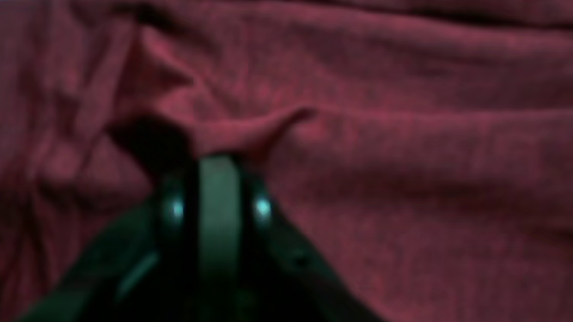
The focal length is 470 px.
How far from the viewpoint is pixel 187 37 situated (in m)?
0.13

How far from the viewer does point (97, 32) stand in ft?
0.43

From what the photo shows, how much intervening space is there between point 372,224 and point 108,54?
86 mm

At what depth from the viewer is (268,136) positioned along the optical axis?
12.5cm

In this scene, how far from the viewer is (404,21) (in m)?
0.14

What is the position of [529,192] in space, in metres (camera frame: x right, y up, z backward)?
(0.060, -0.009, -0.129)

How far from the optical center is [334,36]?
135 millimetres

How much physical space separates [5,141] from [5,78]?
0.02 meters

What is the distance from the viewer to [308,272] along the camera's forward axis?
0.280 feet

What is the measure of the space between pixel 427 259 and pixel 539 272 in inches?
1.08

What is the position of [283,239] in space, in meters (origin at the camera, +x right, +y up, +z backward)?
(-0.001, -0.016, -0.096)

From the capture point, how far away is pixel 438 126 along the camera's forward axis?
13.2 centimetres

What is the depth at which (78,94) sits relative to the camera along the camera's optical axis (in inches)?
4.94

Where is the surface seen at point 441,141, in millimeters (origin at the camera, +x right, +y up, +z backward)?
(38, 4, -130)

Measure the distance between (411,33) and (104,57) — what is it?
0.08m

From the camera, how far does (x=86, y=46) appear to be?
5.19 inches

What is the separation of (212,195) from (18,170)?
0.06 meters

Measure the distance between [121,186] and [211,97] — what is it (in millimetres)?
34
